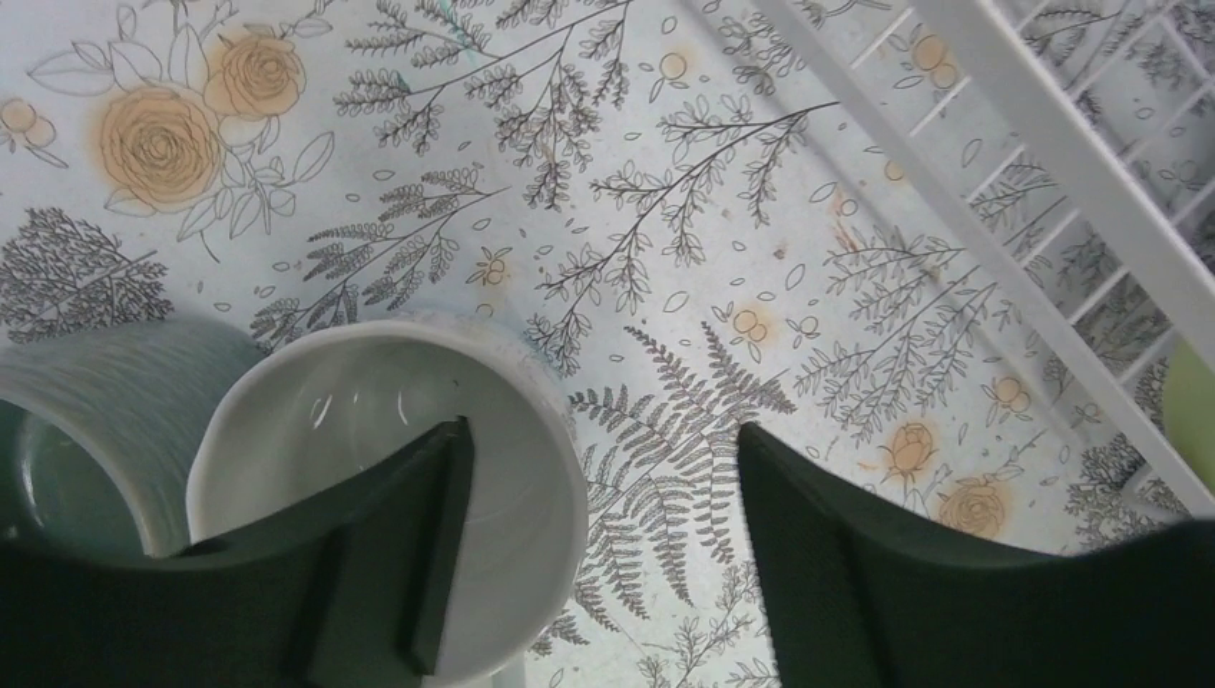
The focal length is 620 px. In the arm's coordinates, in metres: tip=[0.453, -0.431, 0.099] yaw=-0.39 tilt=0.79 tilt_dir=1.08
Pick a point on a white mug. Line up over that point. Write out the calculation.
White mug: at (360, 386)
Going straight down, the gripper lands at: (582, 384)
Gap right in the image ≈ -0.079 m
Gap up in the image ≈ 0.000 m
Image right, in the arm's axes = (cos(yaw), sin(yaw)) = (cos(-0.39), sin(-0.39)) = (0.925, -0.380)
Image up, in the arm's axes = (-sin(yaw), cos(yaw)) = (0.380, 0.925)
Move = gap right × image right + gap up × image up = -0.079 × (0.925, -0.380) + 0.000 × (0.380, 0.925) = (-0.073, 0.030) m
Target = tip + move = (0.453, -0.431) + (-0.073, 0.030) = (0.380, -0.401) m
Distance to move = √((-0.073)² + 0.030²) = 0.079 m
Lined up before moving (within 0.02 m)? 0.079 ≥ 0.02, so no
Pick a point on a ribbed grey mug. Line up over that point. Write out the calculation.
Ribbed grey mug: at (112, 393)
Going straight down, the gripper lands at: (582, 384)
Gap right in the image ≈ -0.116 m
Gap up in the image ≈ 0.009 m
Image right, in the arm's axes = (cos(yaw), sin(yaw)) = (cos(-0.39), sin(-0.39)) = (0.925, -0.380)
Image up, in the arm's axes = (-sin(yaw), cos(yaw)) = (0.380, 0.925)
Move = gap right × image right + gap up × image up = -0.116 × (0.925, -0.380) + 0.009 × (0.380, 0.925) = (-0.104, 0.052) m
Target = tip + move = (0.453, -0.431) + (-0.104, 0.052) = (0.349, -0.379) m
Distance to move = √((-0.104)² + 0.052²) = 0.116 m
Lined up before moving (within 0.02 m)? 0.116 ≥ 0.02, so no
